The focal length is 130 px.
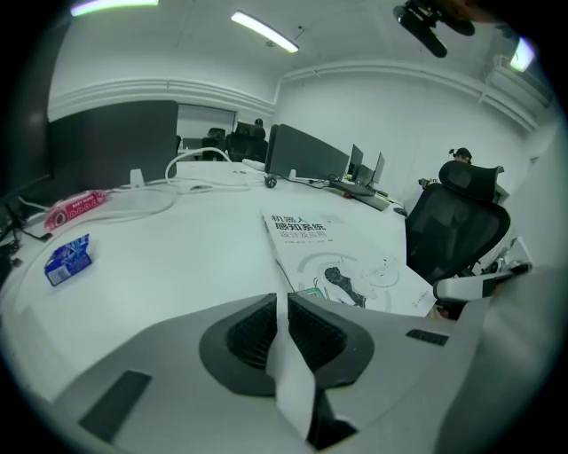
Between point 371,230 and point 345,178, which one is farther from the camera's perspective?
point 345,178

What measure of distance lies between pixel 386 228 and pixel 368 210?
0.162 meters

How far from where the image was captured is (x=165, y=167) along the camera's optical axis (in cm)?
30.7

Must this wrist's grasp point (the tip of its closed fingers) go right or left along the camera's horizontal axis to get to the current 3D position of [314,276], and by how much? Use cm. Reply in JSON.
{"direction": "right", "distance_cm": 2.6}

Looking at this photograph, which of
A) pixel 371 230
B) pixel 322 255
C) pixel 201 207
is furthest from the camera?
pixel 371 230

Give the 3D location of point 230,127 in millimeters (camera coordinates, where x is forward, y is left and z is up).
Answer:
(2819, 1352, 2603)

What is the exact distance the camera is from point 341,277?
0.141 meters

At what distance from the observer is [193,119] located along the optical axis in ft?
7.140

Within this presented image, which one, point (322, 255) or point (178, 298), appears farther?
point (322, 255)

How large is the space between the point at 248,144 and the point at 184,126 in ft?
8.057

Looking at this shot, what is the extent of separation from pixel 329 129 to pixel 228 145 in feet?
6.851

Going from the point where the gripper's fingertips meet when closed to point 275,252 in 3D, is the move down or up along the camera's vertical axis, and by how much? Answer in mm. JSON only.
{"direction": "up", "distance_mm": 23}

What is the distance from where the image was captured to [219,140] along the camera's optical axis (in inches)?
83.02

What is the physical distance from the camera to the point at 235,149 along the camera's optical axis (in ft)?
3.913

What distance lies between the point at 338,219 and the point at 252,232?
0.646 ft

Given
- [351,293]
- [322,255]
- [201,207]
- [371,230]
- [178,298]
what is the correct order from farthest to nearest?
[371,230]
[201,207]
[322,255]
[351,293]
[178,298]

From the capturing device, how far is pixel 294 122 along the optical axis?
2.639 metres

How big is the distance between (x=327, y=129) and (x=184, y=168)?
2.707m

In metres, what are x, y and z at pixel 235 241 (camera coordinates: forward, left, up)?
(0.179, 0.066, -0.018)

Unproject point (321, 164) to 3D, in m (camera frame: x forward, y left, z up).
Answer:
(0.797, -0.246, 0.415)

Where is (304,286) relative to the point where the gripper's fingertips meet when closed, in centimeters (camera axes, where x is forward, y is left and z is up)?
(1.6, -1.3, -0.4)

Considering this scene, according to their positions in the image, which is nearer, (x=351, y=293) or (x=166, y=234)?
(x=351, y=293)

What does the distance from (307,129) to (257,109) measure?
1.402 meters

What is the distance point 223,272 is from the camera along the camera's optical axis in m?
0.132

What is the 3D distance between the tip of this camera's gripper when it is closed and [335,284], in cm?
5.3

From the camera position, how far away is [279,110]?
2798 mm

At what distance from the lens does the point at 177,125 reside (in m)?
2.031
